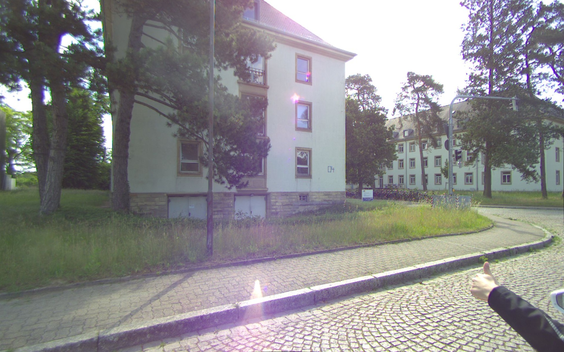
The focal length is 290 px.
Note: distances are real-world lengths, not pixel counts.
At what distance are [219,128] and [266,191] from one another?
11856 mm

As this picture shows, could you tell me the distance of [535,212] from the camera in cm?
1621

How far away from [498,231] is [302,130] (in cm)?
1489

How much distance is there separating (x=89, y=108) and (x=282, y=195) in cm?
3998

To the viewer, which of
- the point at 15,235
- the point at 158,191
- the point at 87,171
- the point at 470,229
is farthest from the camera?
the point at 87,171

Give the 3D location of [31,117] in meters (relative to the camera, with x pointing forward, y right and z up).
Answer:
(11.82, -10.34, 2.40)

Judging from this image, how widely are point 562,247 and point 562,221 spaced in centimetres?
762

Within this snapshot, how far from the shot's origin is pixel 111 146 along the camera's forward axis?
12445 mm

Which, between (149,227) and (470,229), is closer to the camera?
(149,227)

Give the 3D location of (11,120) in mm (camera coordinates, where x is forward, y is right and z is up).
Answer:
(68948, -65027, 13151)

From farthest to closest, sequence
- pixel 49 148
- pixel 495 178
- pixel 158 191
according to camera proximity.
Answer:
1. pixel 495 178
2. pixel 158 191
3. pixel 49 148

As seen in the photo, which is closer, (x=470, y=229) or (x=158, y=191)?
(x=470, y=229)

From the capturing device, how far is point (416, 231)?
820 centimetres

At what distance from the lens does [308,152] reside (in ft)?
73.2

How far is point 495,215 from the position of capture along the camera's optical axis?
14.4m

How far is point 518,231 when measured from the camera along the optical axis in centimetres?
921

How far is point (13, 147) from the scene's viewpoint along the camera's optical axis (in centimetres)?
6646

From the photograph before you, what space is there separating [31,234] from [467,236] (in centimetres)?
1064

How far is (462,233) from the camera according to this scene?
27.8 ft

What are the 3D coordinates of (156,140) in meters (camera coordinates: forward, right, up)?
(16.88, -7.47, 2.14)

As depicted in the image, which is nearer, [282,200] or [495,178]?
[282,200]

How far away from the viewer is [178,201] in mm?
17863

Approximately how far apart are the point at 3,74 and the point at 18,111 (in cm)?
7968
